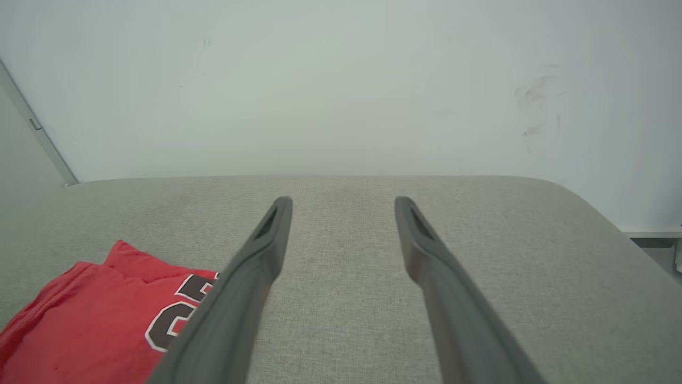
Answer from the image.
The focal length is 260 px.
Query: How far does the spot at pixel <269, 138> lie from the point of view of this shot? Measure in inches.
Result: About 27.4 inches from the camera.
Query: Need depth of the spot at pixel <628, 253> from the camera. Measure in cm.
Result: The depth is 30.4 centimeters.
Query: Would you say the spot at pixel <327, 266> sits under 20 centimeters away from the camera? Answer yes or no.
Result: No.
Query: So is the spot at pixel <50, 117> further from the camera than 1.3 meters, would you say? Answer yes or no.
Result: No.
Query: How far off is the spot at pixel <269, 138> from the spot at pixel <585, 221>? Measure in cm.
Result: It comes to 66.1 centimeters.
